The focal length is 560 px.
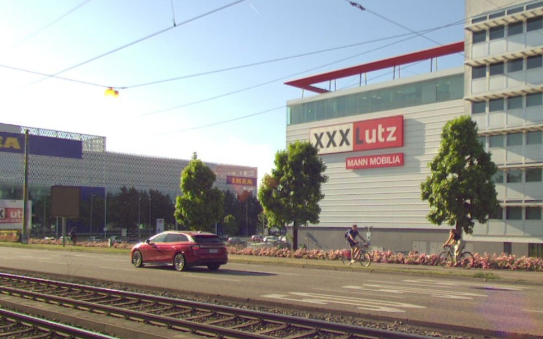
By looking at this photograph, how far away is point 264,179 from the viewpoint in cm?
3419

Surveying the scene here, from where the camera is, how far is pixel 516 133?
169 feet

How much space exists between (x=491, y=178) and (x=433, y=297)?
475 inches

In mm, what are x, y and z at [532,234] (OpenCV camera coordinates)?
(23830, 5784, 49737)

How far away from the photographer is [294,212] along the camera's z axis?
1337 inches

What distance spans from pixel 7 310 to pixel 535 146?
48837mm

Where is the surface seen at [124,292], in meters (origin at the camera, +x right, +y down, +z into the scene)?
(-3.84, 3.16, 14.74)

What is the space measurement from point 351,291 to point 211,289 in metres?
3.99

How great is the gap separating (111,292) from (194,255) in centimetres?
621

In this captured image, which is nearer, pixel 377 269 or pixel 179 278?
pixel 179 278

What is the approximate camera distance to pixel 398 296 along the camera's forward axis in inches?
555

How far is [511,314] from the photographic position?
10.8 m

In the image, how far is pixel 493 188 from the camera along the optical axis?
23.8 meters

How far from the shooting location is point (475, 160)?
24414 mm

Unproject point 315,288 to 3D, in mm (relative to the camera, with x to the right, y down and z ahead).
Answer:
(1299, 3378, 16086)

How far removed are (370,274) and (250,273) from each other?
4775mm

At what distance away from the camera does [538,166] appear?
48532mm

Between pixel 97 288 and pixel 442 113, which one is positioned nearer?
pixel 97 288

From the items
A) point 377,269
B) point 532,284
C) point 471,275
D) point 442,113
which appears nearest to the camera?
point 532,284

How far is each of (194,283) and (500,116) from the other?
43573 mm

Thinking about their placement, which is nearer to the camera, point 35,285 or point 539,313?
point 539,313

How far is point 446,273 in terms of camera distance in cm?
2096

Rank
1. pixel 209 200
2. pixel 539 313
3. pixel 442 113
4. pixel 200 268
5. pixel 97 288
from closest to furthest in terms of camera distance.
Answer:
pixel 539 313
pixel 97 288
pixel 200 268
pixel 209 200
pixel 442 113
